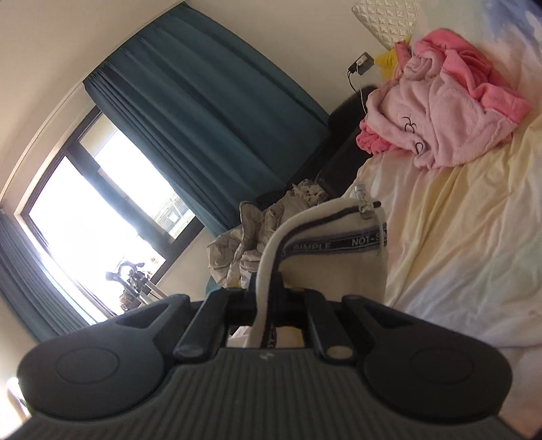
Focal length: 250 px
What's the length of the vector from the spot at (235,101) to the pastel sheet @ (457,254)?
Approximately 1.75 metres.
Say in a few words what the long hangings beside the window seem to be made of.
Blue-grey woven fabric
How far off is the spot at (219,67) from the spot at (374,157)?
Approximately 1.53 metres.
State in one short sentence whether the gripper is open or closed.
The gripper looks closed or nearly closed.
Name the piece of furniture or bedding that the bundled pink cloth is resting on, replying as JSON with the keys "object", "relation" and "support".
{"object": "pink cloth", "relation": "on", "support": "bed"}
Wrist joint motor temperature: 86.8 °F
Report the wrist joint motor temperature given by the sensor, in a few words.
86.8 °F
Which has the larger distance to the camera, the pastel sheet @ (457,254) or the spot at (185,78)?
The spot at (185,78).
